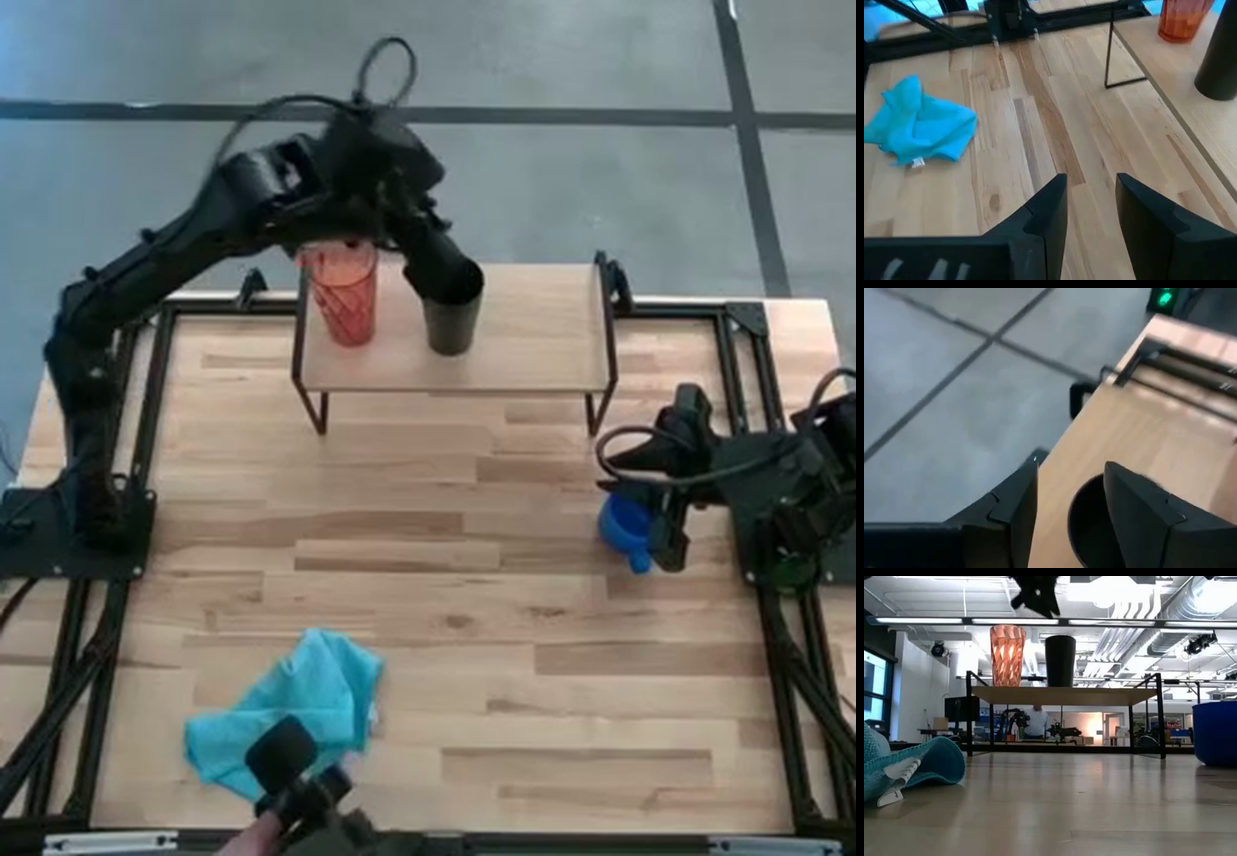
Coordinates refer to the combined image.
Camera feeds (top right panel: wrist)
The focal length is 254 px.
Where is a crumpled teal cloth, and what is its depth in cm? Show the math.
Position in the image: (915, 128)
Opposite edges: (897, 163), (937, 98)
Size in pixels = sqrt((937 - 897)**2 + (163 - 98)**2) = 76 px
Actual size ~ 13.7 cm
Depth = focal length * actual size / size in pixels = 254 * 13.7 / 76 = 45.8 cm
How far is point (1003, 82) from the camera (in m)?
0.580
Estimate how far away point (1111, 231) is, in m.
0.385
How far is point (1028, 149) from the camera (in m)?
0.471
